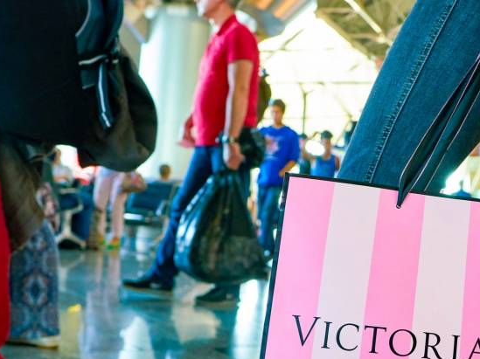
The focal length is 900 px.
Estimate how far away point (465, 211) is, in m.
1.561
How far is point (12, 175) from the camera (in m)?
2.362
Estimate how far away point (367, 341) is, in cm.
153.1
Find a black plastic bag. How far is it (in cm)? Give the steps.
Pixel: (219, 235)
Edges: (213, 175), (225, 284)
Apparent size = sqrt((225 - 213)**2 + (284 - 175)**2) = 110 px
Actual size ~ 49.2 cm
Distance from the camera = focal length * actual size / apparent size = 900 * 49.2 / 110 = 402.5 cm
